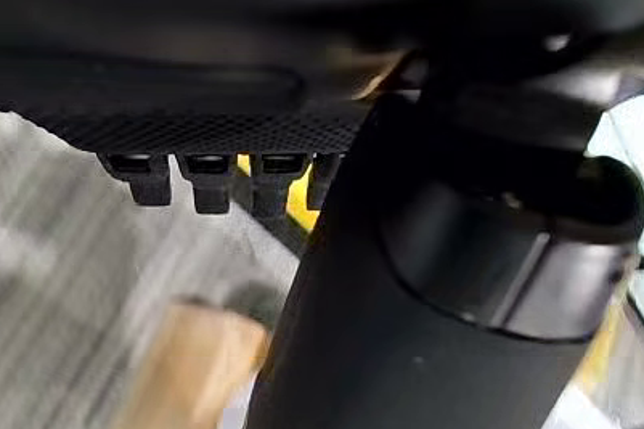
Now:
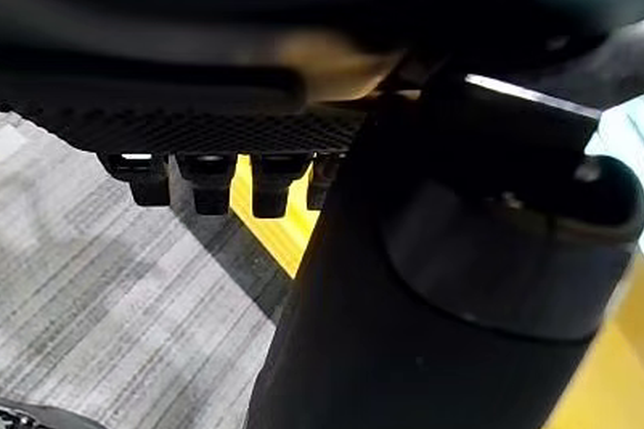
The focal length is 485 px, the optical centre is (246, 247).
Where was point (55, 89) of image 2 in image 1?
on the gripper
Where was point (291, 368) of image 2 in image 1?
on the gripper
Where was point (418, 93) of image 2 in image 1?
on the gripper
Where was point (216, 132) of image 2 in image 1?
on the gripper
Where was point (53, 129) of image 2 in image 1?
on the gripper
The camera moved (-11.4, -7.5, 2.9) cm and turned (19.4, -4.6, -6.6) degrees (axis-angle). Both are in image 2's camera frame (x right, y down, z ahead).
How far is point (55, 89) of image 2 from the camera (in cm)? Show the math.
Same point in image 1: it moves with the camera, so can't triangulate
Estimated depth ≈ 6.2 cm
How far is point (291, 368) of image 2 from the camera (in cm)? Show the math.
Same point in image 1: it moves with the camera, so can't triangulate
Estimated depth ≈ 6.1 cm
